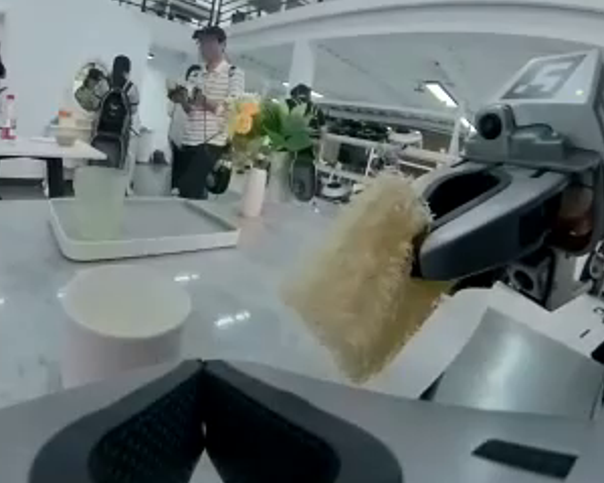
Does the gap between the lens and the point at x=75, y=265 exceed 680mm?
no
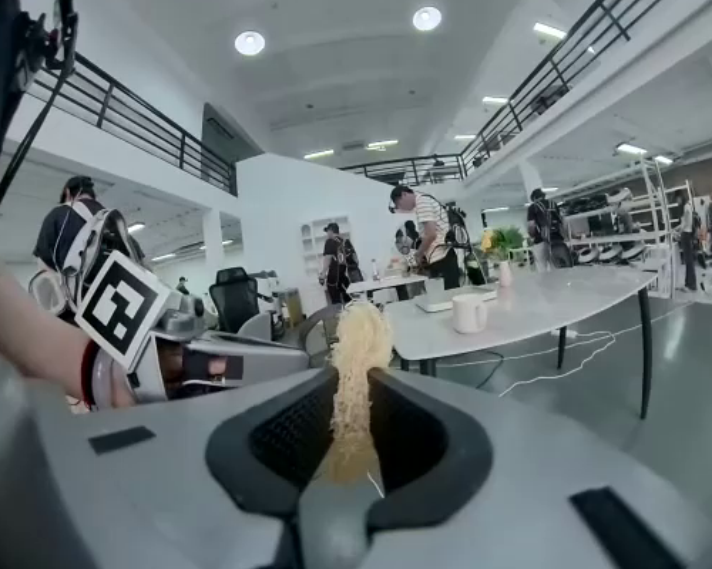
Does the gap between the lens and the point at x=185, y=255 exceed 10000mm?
no
